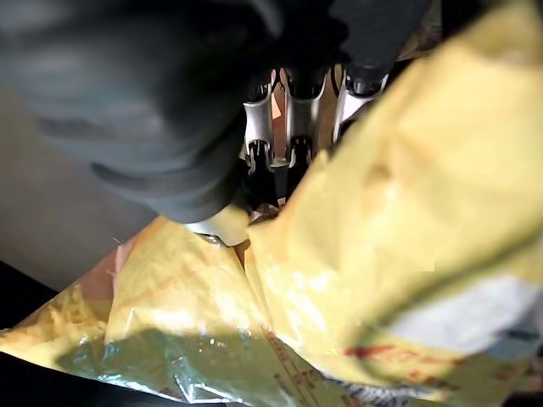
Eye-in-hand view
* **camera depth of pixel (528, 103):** 5.6 cm.
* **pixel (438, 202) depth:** 6.5 cm.
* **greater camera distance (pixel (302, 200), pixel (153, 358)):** Pixel (153, 358).
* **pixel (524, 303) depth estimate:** 7.2 cm.
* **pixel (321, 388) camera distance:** 12.0 cm.
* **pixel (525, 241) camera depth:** 6.5 cm.
